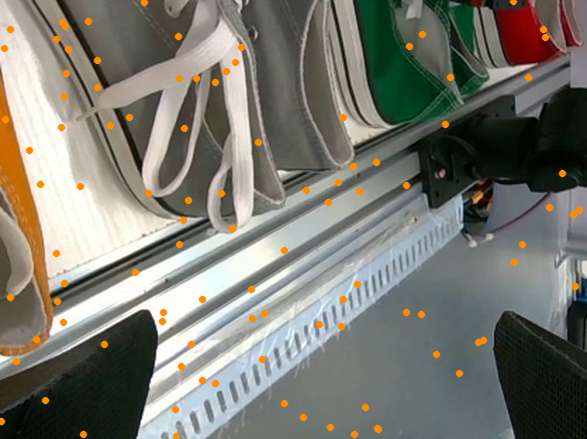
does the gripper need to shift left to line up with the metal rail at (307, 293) Yes
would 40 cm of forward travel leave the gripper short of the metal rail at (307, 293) No
